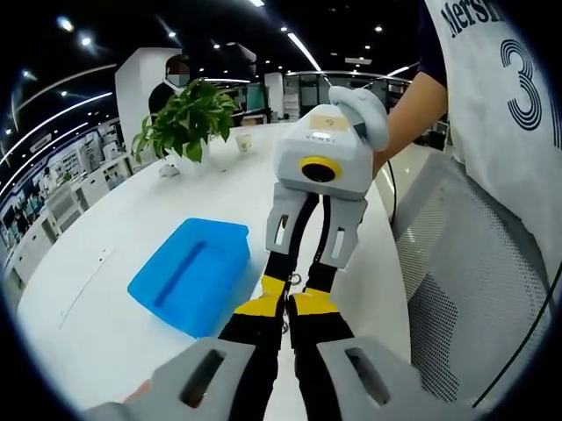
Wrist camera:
(1) Of the point at (366, 326) and the potted plant @ (184, 122), which sits deeper in the scene?
Solution: potted plant @ (184, 122)
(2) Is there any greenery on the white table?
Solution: Yes, there is a leafy green plant on the table.
(3) Find the distance between the point at (382, 116) and the camera. Give it in centimetres. Number only.
Solution: 10.1
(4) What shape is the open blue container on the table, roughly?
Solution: Roughly rectangular
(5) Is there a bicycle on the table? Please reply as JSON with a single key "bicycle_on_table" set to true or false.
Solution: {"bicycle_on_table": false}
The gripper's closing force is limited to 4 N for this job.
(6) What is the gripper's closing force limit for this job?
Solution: 4 N
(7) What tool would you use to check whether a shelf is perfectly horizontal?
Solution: A spirit level
